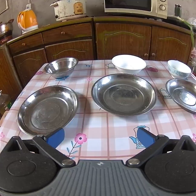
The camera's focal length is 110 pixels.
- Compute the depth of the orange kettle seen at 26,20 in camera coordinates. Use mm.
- About 653 mm.
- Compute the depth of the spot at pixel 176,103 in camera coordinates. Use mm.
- About 325 mm.
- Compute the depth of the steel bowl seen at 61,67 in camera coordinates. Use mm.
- About 535 mm.
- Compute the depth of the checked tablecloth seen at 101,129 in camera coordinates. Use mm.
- About 286 mm.
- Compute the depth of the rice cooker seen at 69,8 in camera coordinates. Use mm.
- About 644 mm.
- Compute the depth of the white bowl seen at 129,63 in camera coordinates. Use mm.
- About 519 mm.
